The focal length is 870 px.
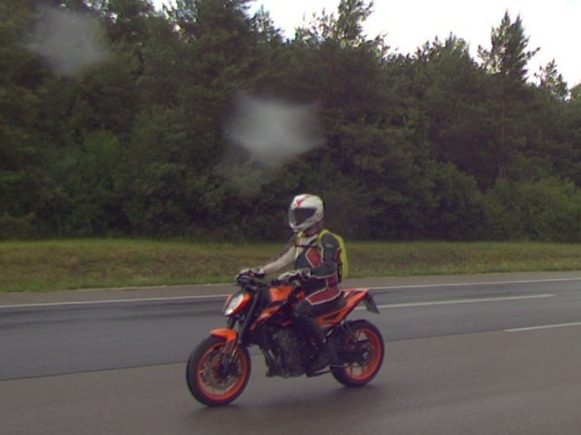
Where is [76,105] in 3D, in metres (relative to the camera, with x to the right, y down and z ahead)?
(-8.47, -4.34, 35.99)

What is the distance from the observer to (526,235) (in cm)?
4187

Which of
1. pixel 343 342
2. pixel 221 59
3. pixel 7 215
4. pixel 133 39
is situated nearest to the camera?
pixel 343 342

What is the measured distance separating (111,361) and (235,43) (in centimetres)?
2552

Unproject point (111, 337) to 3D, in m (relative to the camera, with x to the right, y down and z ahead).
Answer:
(-2.26, 1.49, 11.43)

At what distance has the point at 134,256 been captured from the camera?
26562 mm

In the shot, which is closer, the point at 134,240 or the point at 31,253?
the point at 31,253

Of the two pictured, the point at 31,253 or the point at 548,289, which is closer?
the point at 548,289

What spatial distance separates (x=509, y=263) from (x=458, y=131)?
17.9 m

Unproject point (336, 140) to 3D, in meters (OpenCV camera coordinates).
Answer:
(2.10, -3.23, 38.09)

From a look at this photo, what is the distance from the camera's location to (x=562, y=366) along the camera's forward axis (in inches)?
352

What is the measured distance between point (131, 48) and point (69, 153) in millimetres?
9109

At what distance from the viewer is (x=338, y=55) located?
3769 cm

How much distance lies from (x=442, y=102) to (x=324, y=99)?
30.2 ft

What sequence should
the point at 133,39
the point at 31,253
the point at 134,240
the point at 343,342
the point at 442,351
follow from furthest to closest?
1. the point at 133,39
2. the point at 134,240
3. the point at 31,253
4. the point at 442,351
5. the point at 343,342

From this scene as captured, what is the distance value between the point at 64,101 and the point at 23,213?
684 centimetres

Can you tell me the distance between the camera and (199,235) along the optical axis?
3088cm

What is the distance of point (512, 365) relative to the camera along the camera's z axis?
9126 millimetres

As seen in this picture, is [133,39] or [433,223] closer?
[433,223]

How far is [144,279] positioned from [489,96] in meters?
31.2

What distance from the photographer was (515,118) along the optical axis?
47.7 m

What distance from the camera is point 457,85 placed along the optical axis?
48.9m

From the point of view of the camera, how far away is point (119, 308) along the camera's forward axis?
50.8ft
